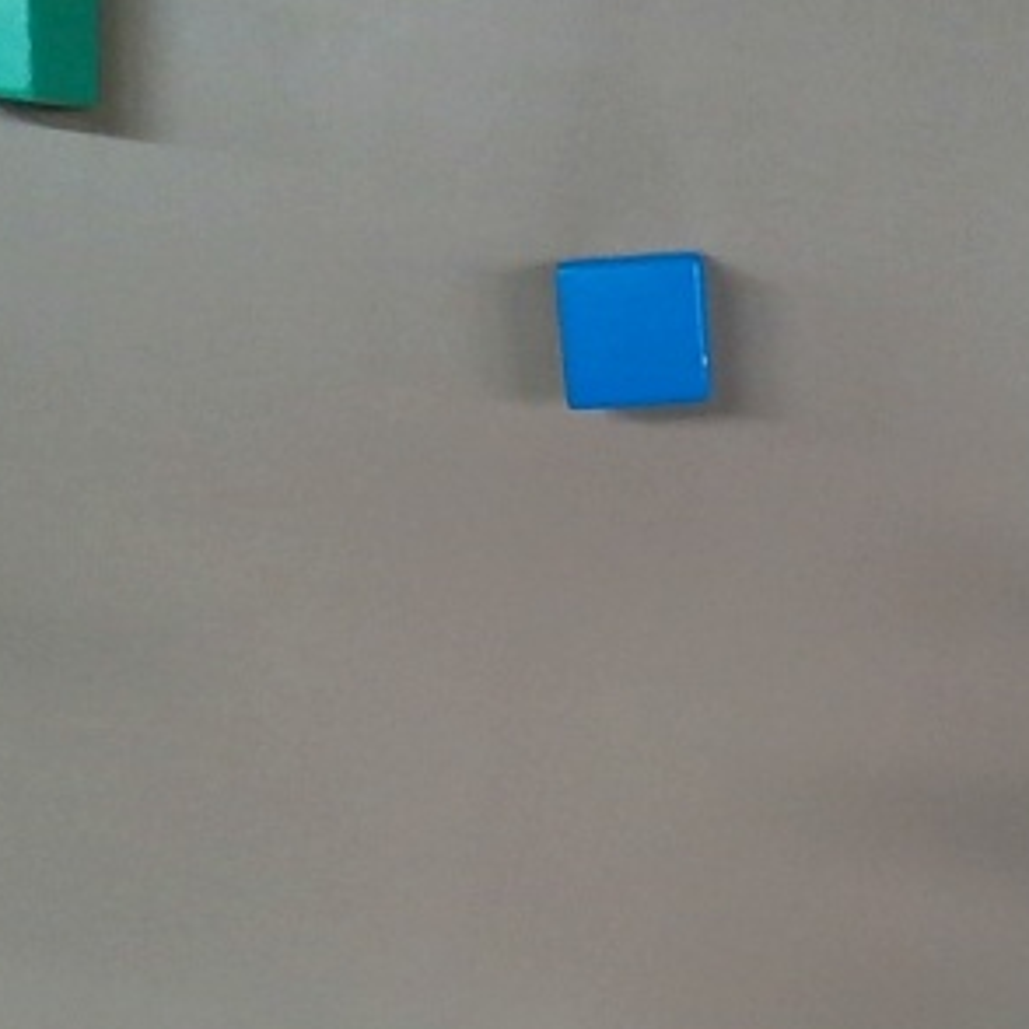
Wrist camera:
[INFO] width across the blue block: 2.1 in
